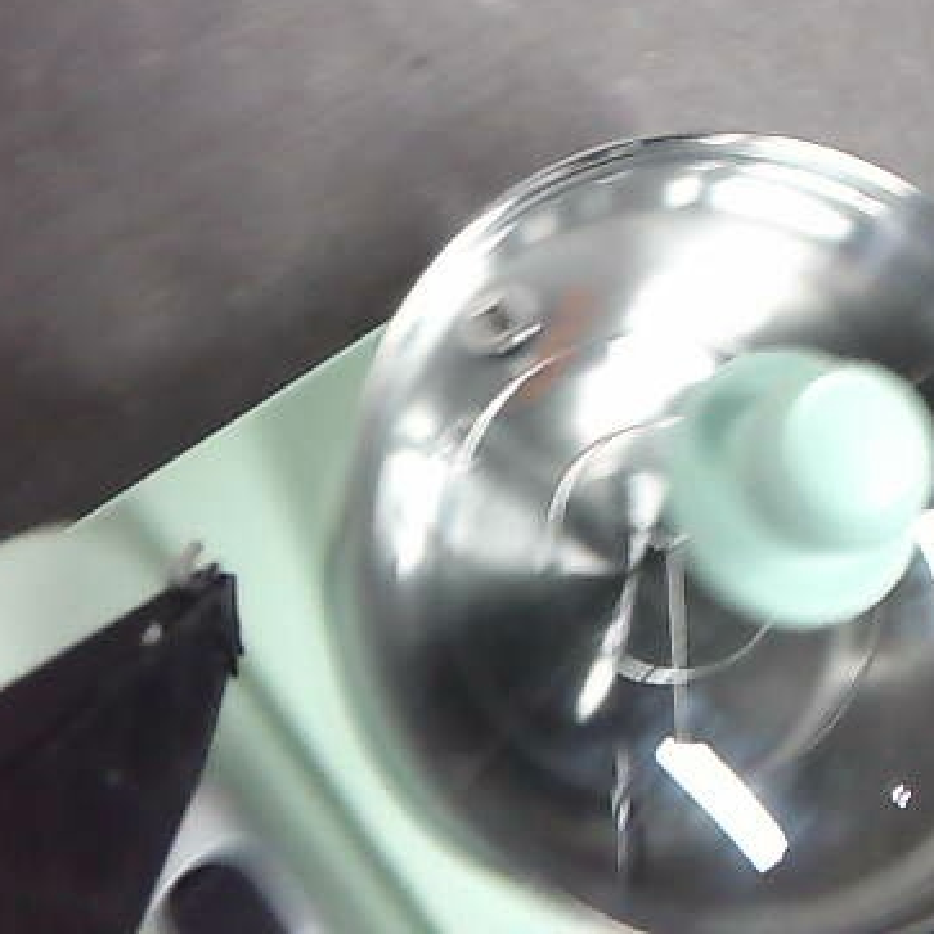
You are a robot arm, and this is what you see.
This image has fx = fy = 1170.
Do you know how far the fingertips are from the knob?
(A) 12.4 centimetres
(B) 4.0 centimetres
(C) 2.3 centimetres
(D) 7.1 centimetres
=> D
